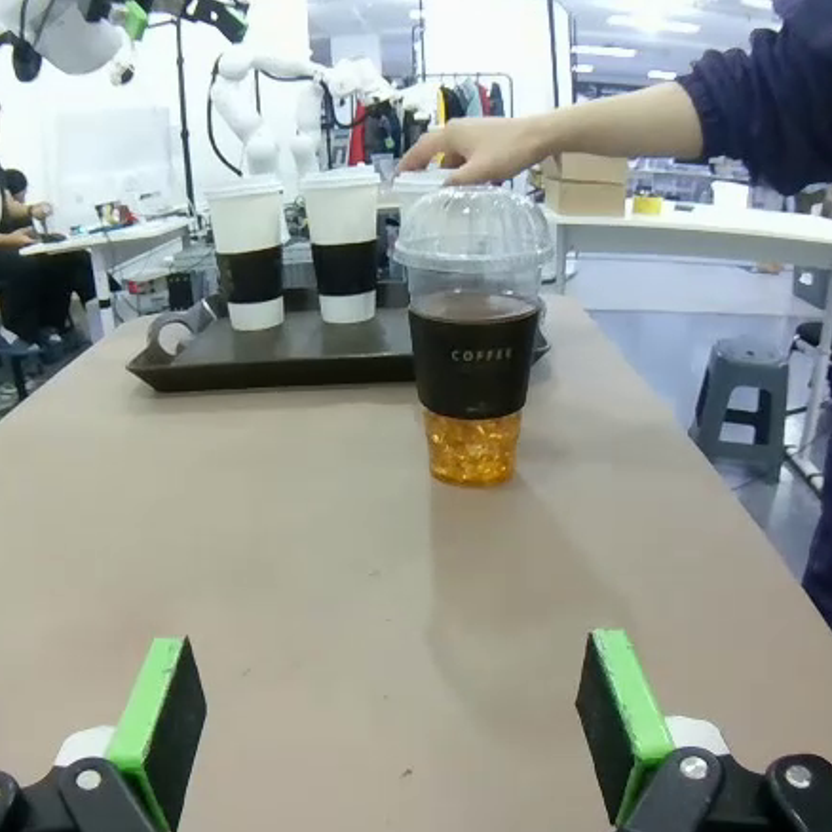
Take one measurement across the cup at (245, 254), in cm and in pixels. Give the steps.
Physical size ≈ 7.1 cm
Endpoints: (218, 259), (282, 249)
Size in pixels = √((282 − 218)² + (259 − 249)²) = 65 px
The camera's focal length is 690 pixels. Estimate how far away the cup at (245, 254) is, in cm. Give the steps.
Distance = focal length × physical size ÷ size in pixels = 690 × 7.1 ÷ 65 = 75.4 cm
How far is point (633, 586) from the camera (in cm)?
32.9
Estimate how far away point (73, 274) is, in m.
2.910
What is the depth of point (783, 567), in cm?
33.2
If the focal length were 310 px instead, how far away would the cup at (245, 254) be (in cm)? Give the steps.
Distance = focal length × physical size ÷ size in pixels = 310 × 7.1 ÷ 65 = 33.9 cm
